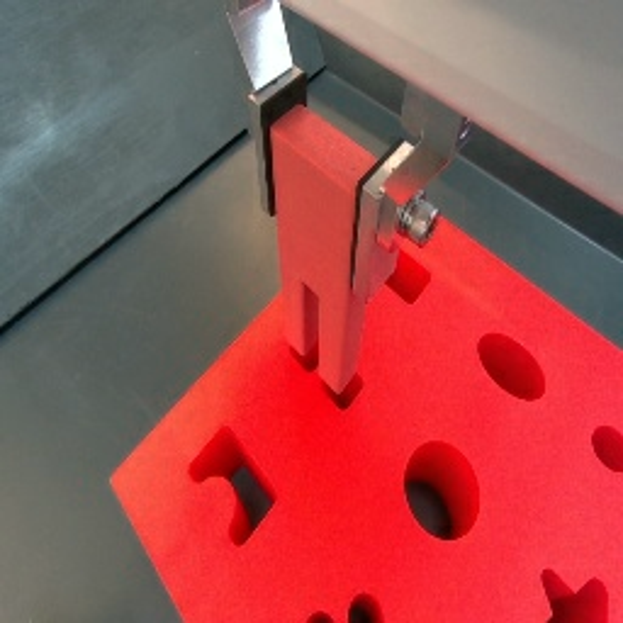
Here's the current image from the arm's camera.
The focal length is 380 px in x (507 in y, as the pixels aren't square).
How much farther than point (337, 553) is point (239, 281) from the camera (metres)?
0.130
Out of point (397, 548) and point (188, 205), which is closer in?
point (397, 548)
Checking: how far is point (607, 580) from my camera right now (metres)?
0.162
Point (171, 334) — depth (metres)?
0.282
More than 0.07 m between the camera and point (300, 312)? (Y/N)
Y.
What's the distance between point (188, 205) and point (239, 281) (metres)?
0.083
Distance between point (337, 553) and point (607, 580) please
Report lengths in metres.
0.115
